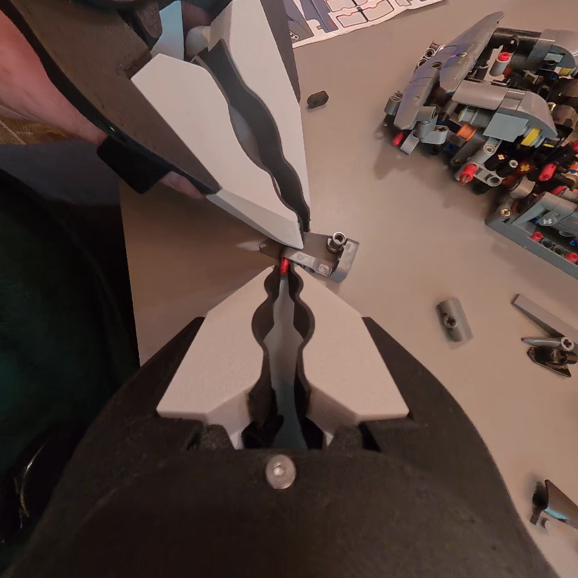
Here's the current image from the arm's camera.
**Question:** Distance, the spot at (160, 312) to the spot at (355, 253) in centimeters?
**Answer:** 11.7

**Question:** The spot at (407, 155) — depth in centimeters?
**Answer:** 18.5

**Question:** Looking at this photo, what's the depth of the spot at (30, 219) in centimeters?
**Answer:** 12.7

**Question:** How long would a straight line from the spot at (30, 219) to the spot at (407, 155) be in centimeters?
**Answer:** 22.7

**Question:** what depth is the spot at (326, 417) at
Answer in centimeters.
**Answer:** 7.0

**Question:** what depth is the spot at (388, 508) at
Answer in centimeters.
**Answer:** 4.5

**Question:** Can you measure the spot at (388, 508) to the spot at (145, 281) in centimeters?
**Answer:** 15.1

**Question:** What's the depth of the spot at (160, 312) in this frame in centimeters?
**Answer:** 14.5

